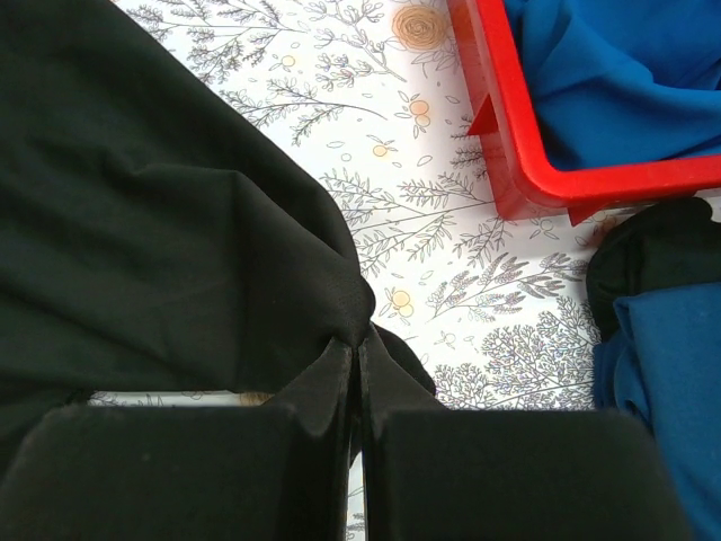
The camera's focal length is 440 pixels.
**the camera and pixel (x=701, y=237) more than 16 cm apart? (Y/N)**
Y

**What distance separates pixel (x=621, y=212) from the camera in centimetres? Round it.**
28 cm

**Is pixel (x=697, y=326) less than 10 cm away from where the picture was taken? (Y/N)**
N

**Which of pixel (x=504, y=280) and pixel (x=544, y=73) is at the greater distance from the camera?**
Pixel (x=504, y=280)

**Range to pixel (x=240, y=404) in centimetres? Round it.**
24 cm

**Checking: how far is pixel (x=377, y=230) from my camera right now in centimetres? Round it.**
27 cm

**Can you estimate how far pixel (x=701, y=237) is from pixel (x=697, y=326) in centimetres? Round it.**
6 cm

